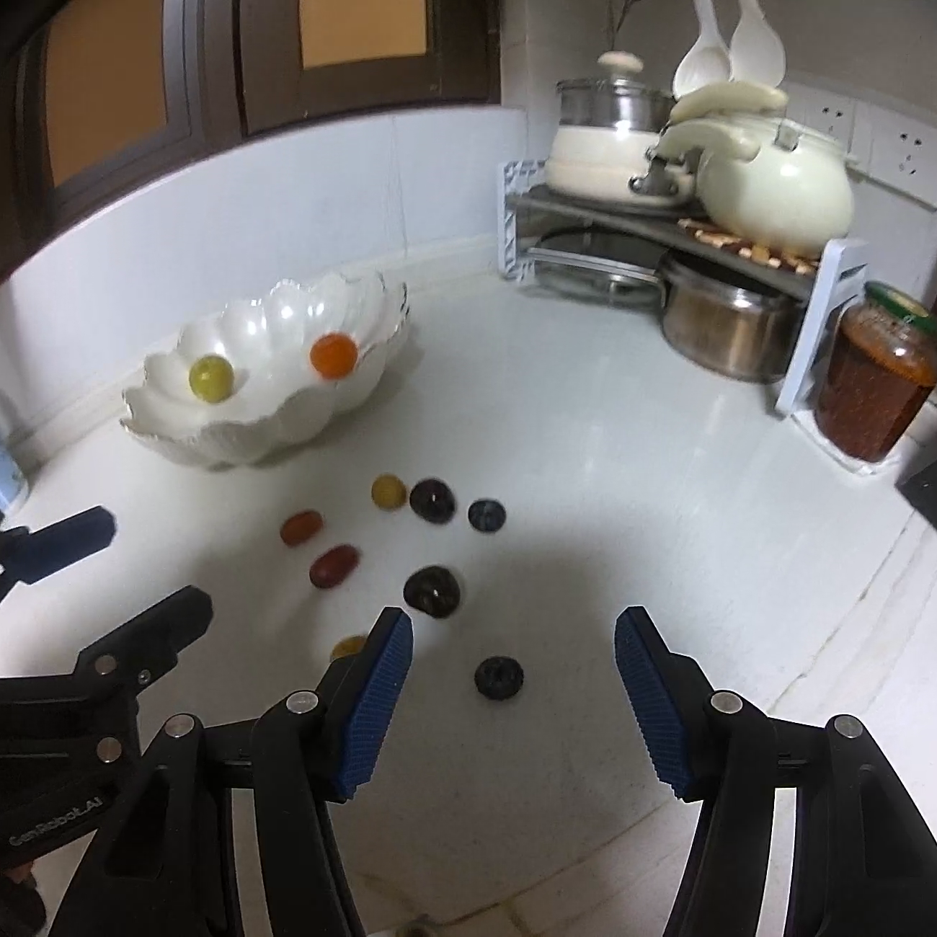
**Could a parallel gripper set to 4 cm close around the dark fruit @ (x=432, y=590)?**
yes

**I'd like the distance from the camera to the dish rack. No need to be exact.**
about 24 cm

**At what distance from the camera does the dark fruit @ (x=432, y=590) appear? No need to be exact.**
about 21 cm

